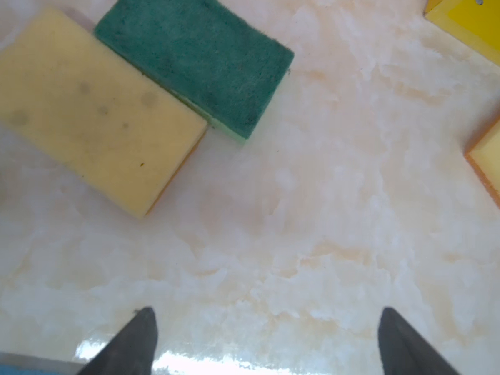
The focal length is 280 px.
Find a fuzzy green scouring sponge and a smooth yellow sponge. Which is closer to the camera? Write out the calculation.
Fuzzy green scouring sponge: at (195, 44), depth ≈ 18.7 cm
Smooth yellow sponge: at (83, 110), depth ≈ 16.5 cm
Depths: 16.5 < 18.7
Closer to the camera: smooth yellow sponge
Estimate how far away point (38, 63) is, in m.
0.163
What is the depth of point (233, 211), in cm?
19.8
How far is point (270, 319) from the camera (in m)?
0.194
